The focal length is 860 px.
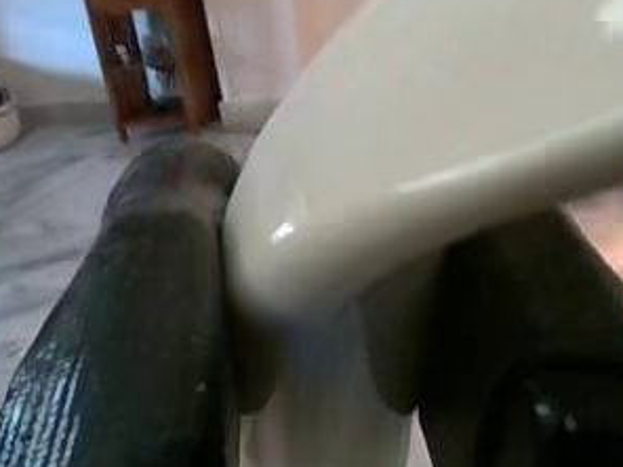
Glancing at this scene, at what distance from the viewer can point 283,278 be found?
6.9cm

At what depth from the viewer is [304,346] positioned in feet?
0.245

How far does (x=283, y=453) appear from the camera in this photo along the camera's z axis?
3.67 inches

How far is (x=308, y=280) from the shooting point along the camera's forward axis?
6.8 cm
